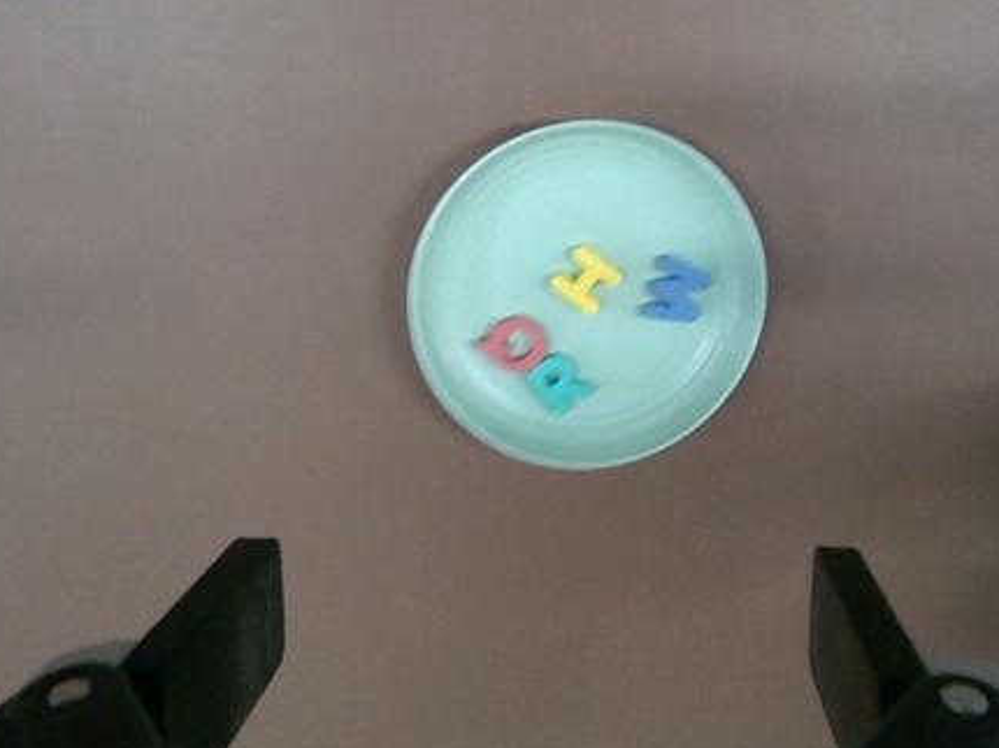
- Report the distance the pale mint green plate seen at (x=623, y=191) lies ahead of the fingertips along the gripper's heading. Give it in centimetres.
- 35.6 cm
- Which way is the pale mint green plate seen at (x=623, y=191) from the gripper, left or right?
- right
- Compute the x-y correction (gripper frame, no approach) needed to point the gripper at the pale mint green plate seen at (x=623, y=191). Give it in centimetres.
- right by 1.9 cm; up by 6.4 cm
